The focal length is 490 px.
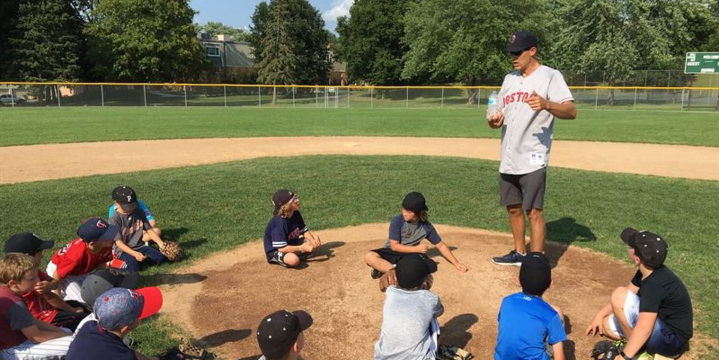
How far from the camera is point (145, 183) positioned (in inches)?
387

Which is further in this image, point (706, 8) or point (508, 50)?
point (706, 8)

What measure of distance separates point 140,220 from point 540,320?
185 inches

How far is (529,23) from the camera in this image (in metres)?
43.0

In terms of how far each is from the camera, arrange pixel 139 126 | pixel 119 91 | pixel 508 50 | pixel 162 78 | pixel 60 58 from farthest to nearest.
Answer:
pixel 162 78, pixel 60 58, pixel 119 91, pixel 139 126, pixel 508 50

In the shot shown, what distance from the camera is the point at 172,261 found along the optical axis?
5.80 m

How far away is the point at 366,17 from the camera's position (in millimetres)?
62312

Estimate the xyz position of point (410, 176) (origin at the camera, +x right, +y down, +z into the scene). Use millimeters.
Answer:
(1107, -66, 10633)

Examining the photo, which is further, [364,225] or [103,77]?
[103,77]

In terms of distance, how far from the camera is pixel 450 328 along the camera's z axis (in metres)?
4.20

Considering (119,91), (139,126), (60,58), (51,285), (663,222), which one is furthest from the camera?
(60,58)

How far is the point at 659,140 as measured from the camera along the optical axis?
16797 mm

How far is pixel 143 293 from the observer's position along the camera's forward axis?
3.11m

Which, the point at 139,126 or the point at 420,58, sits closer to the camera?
the point at 139,126

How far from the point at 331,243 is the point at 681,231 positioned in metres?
4.83

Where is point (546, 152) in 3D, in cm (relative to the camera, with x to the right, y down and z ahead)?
(192, -28, 505)

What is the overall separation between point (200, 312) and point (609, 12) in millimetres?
45559

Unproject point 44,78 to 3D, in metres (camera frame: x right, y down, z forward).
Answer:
(-28.13, -9.08, 43.94)

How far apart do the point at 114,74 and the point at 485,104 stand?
1451 inches

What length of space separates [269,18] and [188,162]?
62.4 metres

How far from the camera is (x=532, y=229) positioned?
524cm

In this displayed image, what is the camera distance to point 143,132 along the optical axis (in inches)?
768

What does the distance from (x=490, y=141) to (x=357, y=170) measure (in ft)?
25.3
